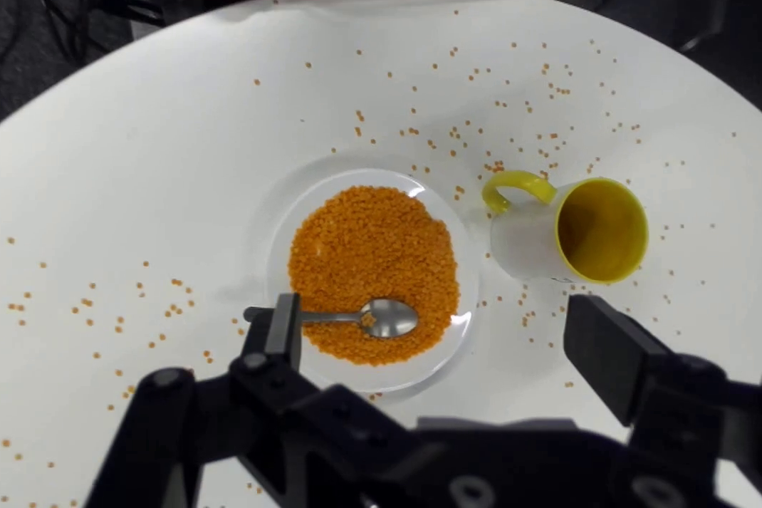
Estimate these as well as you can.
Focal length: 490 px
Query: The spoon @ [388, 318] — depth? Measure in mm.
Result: about 415 mm
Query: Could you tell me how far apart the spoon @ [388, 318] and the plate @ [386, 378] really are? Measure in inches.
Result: about 2.0 in
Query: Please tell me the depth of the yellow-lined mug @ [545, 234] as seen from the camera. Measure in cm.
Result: about 37.2 cm
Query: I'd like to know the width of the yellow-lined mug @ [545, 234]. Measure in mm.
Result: about 77 mm
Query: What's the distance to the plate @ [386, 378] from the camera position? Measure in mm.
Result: about 412 mm
